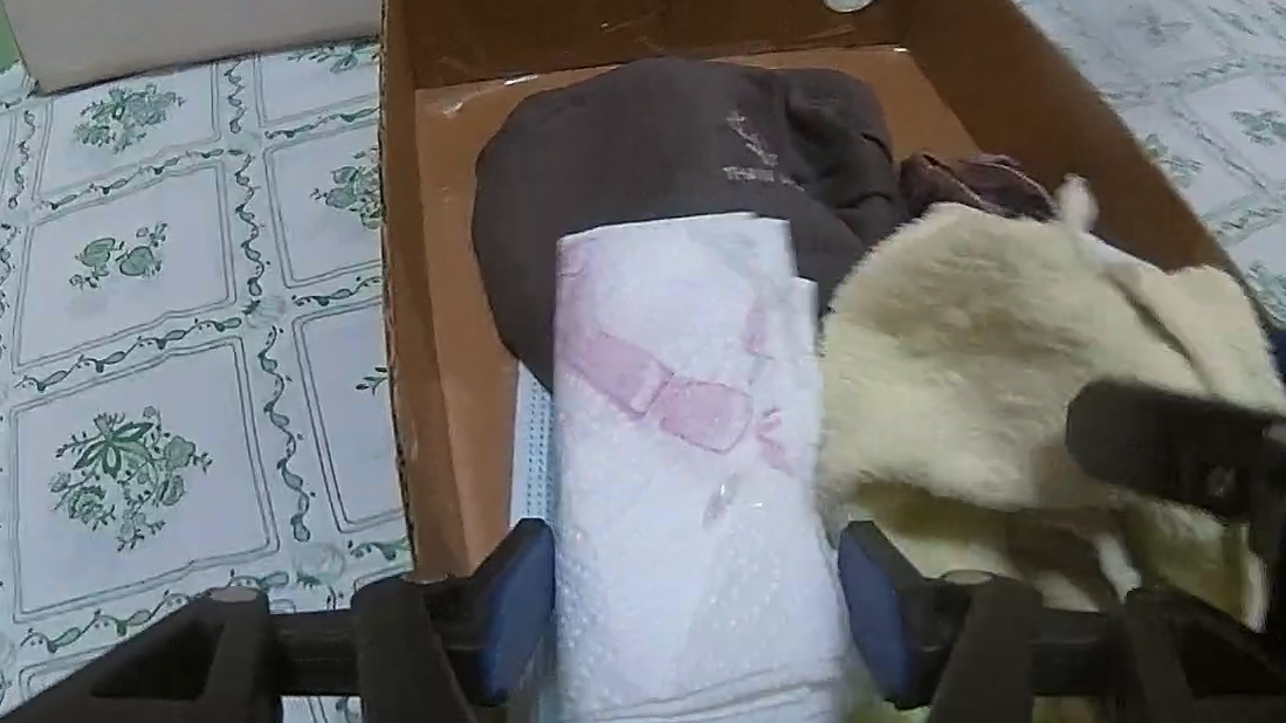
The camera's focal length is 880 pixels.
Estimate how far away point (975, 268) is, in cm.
16.8
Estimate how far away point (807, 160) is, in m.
0.25
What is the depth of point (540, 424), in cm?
23.0
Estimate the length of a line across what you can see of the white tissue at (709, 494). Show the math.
Physical span ≈ 4.6 cm
Edges: (559, 500), (812, 490)
Span in pixels = √((812 - 559)² + (500 - 490)²) = 253 px
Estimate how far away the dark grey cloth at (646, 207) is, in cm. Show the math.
Physical span ≈ 12.8 cm
Edges: (477, 255), (887, 141)
Span in pixels = √((887 - 477)² + (255 - 141)²) = 426 px
Depth = focal length · physical span / span in pixels = 880 · 12.8 / 426 = 26.4 cm
